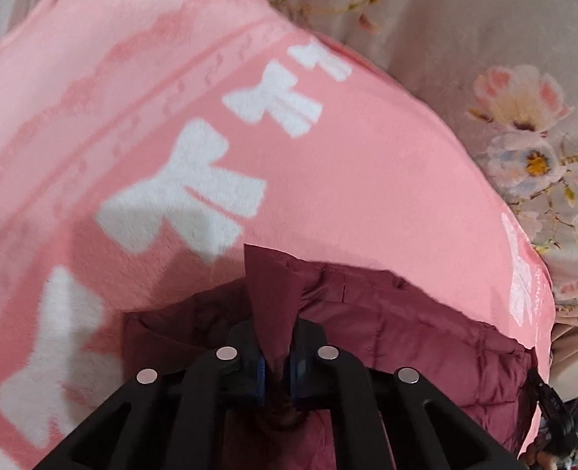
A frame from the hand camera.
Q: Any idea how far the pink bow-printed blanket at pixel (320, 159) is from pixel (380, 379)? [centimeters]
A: 20.9 cm.
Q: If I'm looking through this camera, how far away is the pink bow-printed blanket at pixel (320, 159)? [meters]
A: 0.242 m.
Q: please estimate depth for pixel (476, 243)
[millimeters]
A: 327 mm.
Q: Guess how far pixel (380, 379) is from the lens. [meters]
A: 0.070 m.
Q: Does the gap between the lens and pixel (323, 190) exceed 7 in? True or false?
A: True.
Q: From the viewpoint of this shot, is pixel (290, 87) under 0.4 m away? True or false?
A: True.
